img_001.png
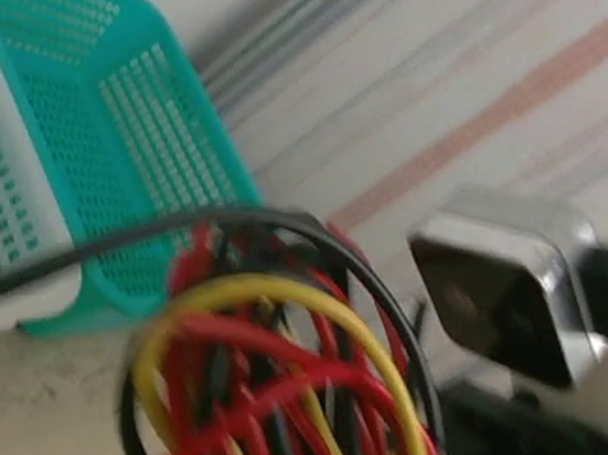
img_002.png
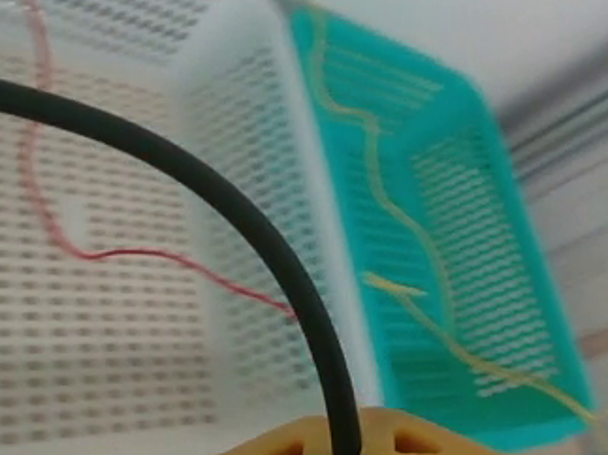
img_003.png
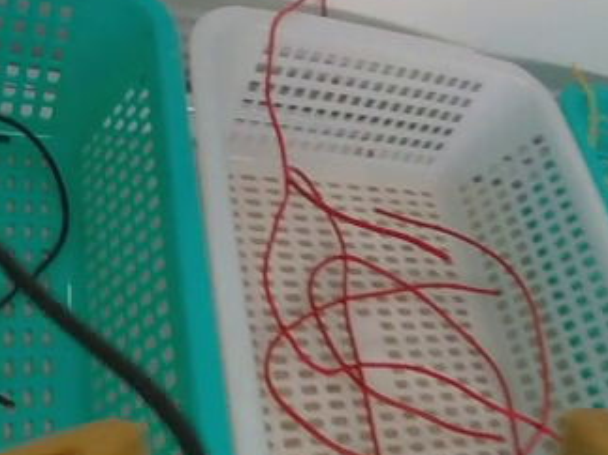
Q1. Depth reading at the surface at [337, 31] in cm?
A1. The surface at [337, 31] sits about 44.0 centimetres away.

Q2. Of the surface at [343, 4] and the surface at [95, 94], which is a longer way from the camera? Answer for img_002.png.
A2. My answer is the surface at [343, 4].

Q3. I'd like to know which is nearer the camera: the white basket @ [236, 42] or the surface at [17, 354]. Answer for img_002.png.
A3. I'd say the surface at [17, 354].

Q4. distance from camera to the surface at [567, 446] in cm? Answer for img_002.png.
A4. Maybe 75.7 centimetres.

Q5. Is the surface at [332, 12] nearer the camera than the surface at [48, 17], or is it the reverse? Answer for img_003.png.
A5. That would be the surface at [48, 17].

